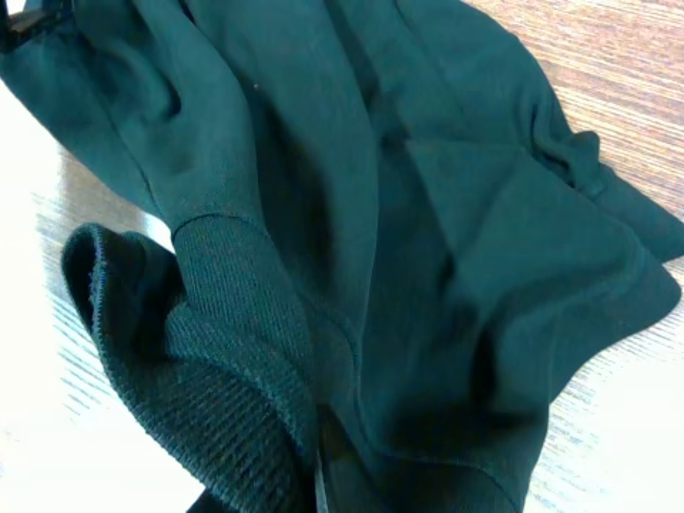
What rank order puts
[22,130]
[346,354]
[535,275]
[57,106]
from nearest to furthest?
[346,354], [535,275], [57,106], [22,130]

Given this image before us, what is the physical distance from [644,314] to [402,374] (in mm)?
137

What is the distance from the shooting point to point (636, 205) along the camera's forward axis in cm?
27.7

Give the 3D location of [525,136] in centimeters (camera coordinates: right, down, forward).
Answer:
(11.3, -7.5, 29.7)

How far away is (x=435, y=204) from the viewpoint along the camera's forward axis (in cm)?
29.6

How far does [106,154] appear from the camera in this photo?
0.977ft

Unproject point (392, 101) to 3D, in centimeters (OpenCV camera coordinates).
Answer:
(3.3, -10.2, 30.8)

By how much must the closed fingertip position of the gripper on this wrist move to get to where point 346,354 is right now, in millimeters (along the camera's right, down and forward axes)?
(11, 19, 161)

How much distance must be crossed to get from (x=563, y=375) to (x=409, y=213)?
0.129 m

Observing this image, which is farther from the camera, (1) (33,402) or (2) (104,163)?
(1) (33,402)

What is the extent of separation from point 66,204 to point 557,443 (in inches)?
15.12

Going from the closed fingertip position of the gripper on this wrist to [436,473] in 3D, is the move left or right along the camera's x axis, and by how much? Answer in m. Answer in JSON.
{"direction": "right", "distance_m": 0.060}

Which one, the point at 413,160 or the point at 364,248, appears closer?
the point at 364,248

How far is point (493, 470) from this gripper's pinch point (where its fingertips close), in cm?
20.0

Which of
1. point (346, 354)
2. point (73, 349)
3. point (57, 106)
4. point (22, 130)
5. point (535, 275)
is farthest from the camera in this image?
point (22, 130)

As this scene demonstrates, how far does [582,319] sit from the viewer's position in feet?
0.900

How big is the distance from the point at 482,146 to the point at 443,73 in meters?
0.055

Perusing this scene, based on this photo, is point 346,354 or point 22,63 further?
point 22,63

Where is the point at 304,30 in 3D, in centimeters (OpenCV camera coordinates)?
(-2.5, -14.5, 29.4)

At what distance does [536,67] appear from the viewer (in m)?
0.294

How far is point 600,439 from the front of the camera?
0.276m

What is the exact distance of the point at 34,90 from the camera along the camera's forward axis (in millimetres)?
304

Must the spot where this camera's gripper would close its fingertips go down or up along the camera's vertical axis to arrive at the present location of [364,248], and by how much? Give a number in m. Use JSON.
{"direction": "up", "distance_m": 0.039}

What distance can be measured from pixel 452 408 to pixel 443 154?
0.155 m

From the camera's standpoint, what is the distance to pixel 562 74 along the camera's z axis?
304mm

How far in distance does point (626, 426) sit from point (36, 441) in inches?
15.78

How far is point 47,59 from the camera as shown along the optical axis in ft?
1.001
